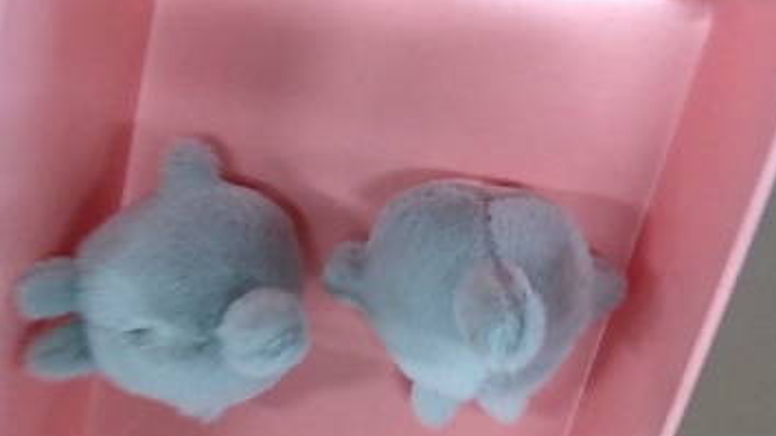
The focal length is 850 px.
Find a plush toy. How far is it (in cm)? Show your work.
Position in the image: (180, 292)
Endpoints: (99, 370), (284, 216)
Apparent size = √((284 - 99)² + (370 - 216)²) = 241 px
Physical size ≈ 9.2 cm
Distance from the camera = focal length × physical size / apparent size = 850 × 9.2 / 241 = 32.4 cm
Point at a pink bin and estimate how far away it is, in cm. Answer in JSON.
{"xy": [375, 18], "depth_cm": 34.3}
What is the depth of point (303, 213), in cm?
36.8
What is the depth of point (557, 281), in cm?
30.5
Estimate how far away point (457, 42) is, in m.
0.343
